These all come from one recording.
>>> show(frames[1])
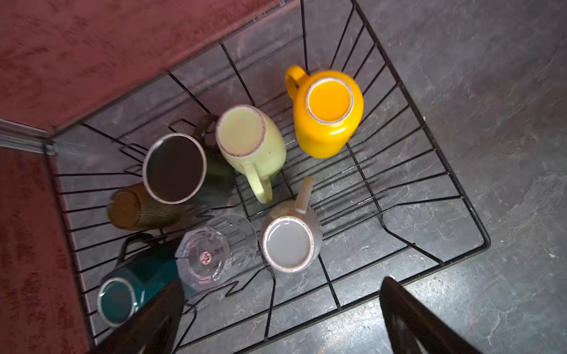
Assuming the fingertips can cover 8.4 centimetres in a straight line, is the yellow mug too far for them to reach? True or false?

true

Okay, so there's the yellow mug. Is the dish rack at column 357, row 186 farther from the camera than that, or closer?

farther

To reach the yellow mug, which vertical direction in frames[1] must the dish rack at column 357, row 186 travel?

up

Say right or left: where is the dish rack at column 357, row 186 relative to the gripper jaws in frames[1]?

right

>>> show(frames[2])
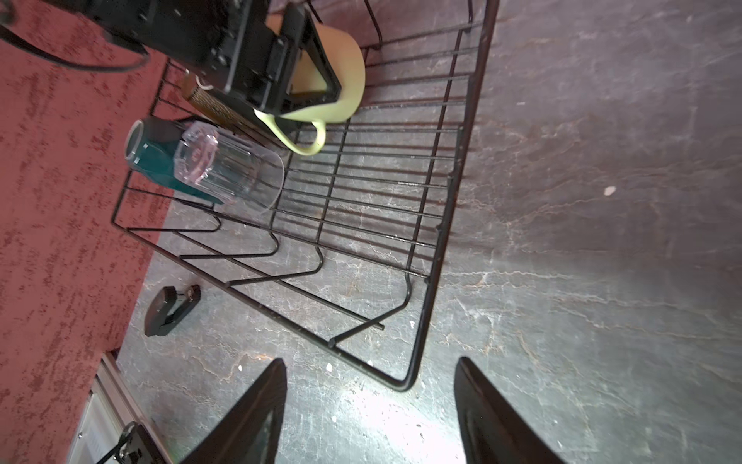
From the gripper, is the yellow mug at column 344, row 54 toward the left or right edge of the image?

left

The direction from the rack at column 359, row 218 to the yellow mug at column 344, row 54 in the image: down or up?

up

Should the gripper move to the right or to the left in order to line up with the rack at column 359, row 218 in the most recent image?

left

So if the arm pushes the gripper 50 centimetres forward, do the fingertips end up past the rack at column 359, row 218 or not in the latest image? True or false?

true

